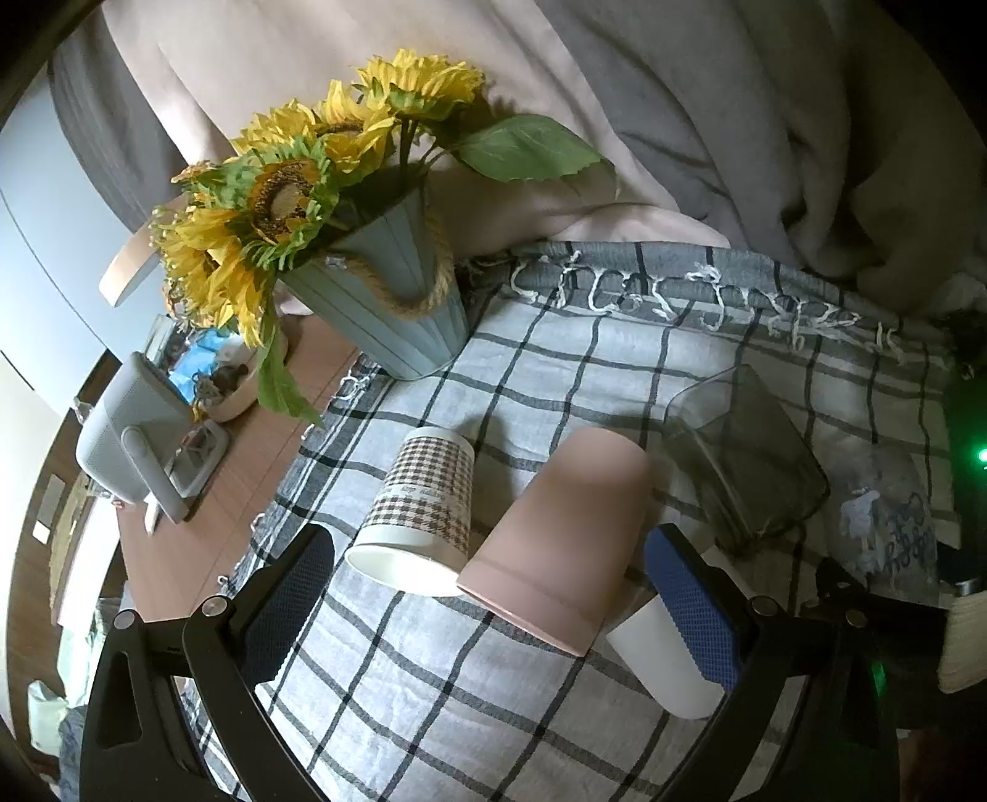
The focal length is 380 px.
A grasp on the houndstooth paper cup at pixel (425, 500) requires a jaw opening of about 6 centimeters.
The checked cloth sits 18 centimeters from the camera.
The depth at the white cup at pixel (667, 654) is 12 centimeters.
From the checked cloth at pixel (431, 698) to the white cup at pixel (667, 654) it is 14 centimeters.
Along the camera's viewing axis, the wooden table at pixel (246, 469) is 38 centimeters out.
